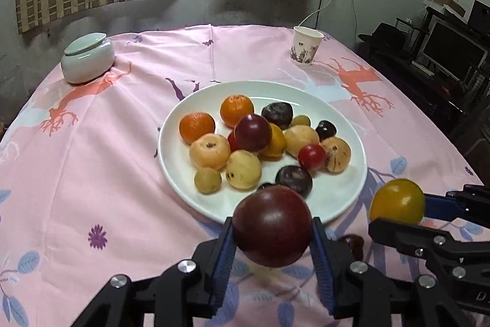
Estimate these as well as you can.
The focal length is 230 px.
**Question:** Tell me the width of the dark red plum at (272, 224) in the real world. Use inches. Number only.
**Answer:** 1.5

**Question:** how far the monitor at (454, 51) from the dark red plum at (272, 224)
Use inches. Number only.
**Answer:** 63.8

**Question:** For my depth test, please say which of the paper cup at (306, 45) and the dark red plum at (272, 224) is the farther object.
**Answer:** paper cup

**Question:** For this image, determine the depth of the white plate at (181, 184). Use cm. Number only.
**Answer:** 22.3

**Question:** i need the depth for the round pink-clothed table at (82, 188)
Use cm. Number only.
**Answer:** 21.4

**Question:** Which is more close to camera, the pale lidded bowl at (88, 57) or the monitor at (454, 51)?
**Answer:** pale lidded bowl

